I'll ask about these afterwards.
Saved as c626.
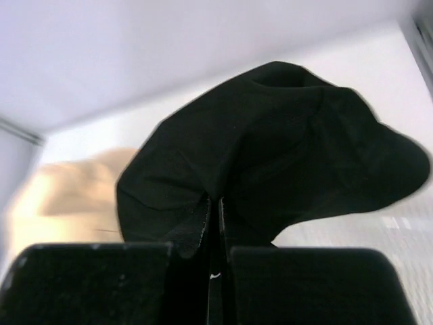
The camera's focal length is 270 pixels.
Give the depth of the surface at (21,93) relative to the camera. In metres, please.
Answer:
0.761 m
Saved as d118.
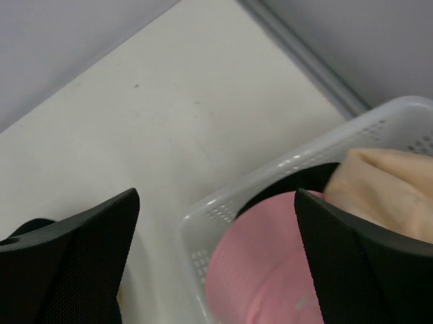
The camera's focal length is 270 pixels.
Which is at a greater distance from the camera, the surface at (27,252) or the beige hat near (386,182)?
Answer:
The beige hat near (386,182)
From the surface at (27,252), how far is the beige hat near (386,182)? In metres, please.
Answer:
0.296 m
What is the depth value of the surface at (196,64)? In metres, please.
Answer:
0.536 m
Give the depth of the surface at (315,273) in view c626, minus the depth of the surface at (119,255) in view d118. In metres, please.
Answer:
-0.093 m
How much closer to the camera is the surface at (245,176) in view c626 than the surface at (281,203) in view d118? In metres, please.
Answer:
0.115 m
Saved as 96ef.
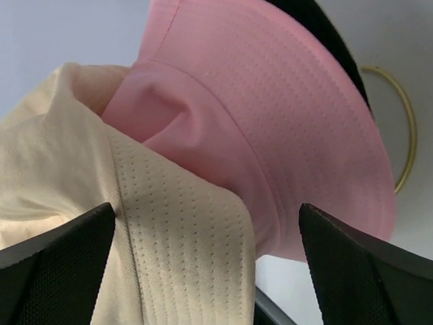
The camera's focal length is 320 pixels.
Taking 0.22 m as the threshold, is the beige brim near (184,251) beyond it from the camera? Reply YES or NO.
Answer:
NO
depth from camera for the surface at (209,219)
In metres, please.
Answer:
0.151 m
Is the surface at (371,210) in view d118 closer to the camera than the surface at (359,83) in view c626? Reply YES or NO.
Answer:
YES
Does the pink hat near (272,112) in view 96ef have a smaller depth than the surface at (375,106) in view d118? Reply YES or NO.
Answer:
YES
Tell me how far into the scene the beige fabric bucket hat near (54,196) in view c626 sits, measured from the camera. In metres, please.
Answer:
0.345 m
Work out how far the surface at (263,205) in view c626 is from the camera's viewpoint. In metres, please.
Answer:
0.164 m
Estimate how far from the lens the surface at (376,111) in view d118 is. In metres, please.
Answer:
0.306 m
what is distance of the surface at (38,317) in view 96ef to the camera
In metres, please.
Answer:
0.085 m
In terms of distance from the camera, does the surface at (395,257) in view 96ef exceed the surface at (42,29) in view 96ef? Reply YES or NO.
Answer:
NO
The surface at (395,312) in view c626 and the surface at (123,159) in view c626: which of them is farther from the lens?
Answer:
The surface at (123,159) in view c626
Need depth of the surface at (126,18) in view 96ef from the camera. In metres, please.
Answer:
0.836 m
